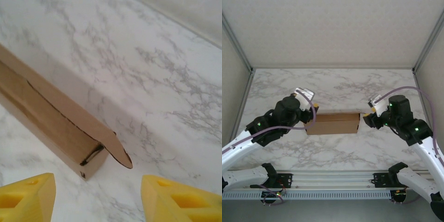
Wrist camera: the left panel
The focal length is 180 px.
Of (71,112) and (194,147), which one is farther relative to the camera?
(194,147)

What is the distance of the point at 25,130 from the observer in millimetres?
351

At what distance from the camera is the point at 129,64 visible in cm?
46.1

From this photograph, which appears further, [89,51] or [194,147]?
[89,51]

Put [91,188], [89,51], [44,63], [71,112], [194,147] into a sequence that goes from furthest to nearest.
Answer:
[89,51] > [44,63] > [194,147] > [91,188] > [71,112]

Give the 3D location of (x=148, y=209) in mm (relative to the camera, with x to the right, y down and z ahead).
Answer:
(17, 45, 83)

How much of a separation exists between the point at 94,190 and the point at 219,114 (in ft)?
1.057

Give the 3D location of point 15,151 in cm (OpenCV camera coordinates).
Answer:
(-18.1, 7.6, 33.2)

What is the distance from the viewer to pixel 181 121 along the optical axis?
1.334 feet

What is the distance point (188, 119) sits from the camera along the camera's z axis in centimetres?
41.1

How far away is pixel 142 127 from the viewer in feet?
1.272

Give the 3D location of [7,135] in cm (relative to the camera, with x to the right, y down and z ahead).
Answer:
(-20.4, 4.9, 34.2)

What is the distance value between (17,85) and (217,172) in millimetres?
385

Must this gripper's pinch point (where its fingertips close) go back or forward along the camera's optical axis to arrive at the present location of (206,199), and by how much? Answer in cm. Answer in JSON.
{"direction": "back", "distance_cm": 2.5}

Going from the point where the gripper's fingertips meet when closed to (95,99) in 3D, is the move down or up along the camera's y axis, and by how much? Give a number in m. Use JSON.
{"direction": "up", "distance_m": 0.062}

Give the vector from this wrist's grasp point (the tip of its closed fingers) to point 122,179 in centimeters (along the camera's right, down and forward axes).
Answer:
(2.7, 8.9, 24.3)

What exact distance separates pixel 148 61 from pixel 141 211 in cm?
34.0

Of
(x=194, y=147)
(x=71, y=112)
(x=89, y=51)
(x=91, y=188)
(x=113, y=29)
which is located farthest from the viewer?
(x=113, y=29)

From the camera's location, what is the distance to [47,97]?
0.193 meters

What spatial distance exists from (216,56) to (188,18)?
0.144 metres

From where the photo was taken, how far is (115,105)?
1.322ft

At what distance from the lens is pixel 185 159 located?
0.368m

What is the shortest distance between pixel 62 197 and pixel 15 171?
0.097 meters

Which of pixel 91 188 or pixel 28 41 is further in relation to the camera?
pixel 28 41

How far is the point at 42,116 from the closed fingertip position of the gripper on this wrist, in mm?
129

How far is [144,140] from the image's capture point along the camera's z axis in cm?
37.6

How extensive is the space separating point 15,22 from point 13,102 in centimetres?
38.6
